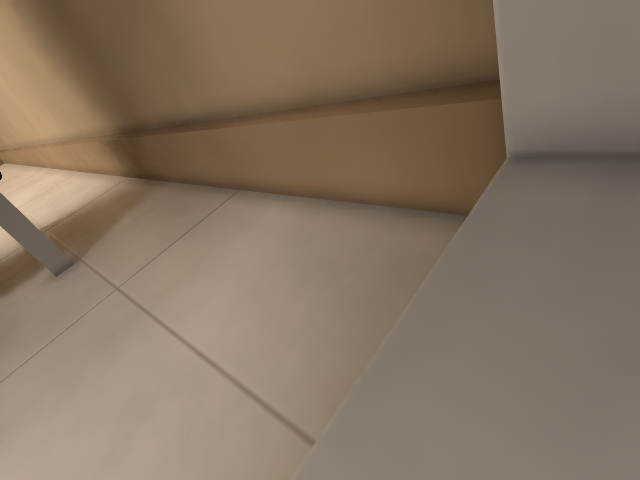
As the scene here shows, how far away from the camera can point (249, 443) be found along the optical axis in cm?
26.5

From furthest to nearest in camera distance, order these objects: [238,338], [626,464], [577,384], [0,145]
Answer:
[0,145], [238,338], [577,384], [626,464]

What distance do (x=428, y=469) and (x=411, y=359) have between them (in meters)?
0.046

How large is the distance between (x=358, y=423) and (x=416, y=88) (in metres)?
0.317

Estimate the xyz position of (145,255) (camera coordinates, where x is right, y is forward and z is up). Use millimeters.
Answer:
(-289, 593, -26)

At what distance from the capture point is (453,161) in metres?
0.338

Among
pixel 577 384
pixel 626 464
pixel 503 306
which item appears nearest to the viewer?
pixel 626 464

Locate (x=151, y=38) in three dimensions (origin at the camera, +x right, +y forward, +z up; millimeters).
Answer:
(-277, 589, 331)

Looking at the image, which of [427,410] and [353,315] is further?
[353,315]

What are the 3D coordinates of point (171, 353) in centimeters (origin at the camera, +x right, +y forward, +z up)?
(-15.6, 37.6, -11.9)

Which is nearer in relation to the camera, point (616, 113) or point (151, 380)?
point (616, 113)

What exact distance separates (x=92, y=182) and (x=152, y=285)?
3.051 feet

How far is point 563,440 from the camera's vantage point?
12.1 centimetres

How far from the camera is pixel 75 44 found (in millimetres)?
788

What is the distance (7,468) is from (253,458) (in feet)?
0.874

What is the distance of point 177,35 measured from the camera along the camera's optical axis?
54.0 centimetres

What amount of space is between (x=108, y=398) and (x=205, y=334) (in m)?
0.110

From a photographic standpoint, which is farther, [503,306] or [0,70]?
[0,70]

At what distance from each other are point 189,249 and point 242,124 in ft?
0.672

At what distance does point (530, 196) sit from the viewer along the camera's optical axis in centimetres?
22.0

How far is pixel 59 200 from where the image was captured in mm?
1192

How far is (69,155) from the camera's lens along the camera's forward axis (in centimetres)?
139.9

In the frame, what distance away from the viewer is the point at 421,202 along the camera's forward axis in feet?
1.306
